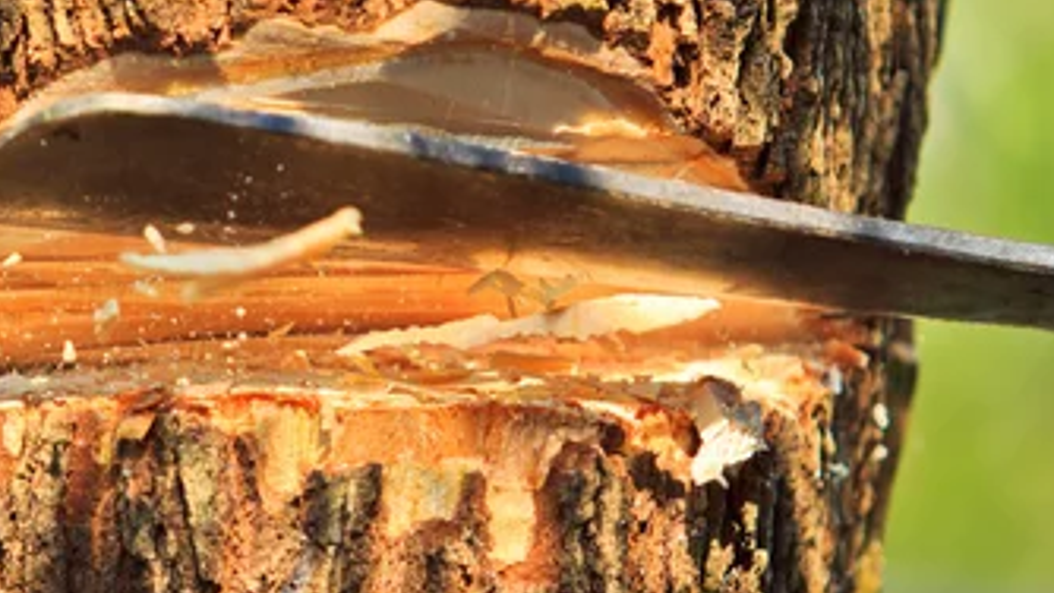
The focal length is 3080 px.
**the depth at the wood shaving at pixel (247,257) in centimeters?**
52.2 centimeters

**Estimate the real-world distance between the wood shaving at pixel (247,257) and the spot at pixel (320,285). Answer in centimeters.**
6.6 centimeters

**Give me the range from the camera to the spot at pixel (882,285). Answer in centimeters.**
56.7 centimeters

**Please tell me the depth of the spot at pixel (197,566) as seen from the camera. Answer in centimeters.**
55.3 centimeters

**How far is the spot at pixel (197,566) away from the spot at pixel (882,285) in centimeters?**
13.5 centimeters

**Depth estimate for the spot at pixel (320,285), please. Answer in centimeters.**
58.7 centimeters

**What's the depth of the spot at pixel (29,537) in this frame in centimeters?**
56.4 centimeters

